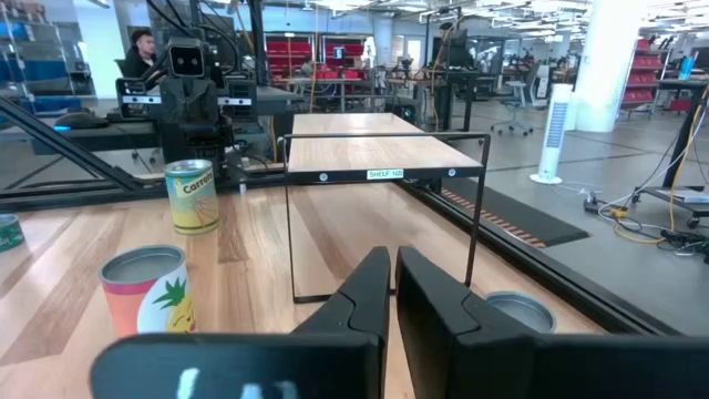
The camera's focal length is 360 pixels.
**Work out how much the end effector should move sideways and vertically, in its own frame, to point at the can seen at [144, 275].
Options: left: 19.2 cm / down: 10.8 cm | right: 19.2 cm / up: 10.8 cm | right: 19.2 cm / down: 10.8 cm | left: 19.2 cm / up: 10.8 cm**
left: 19.2 cm / down: 10.8 cm

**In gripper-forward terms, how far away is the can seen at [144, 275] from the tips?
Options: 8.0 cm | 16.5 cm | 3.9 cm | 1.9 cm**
16.5 cm

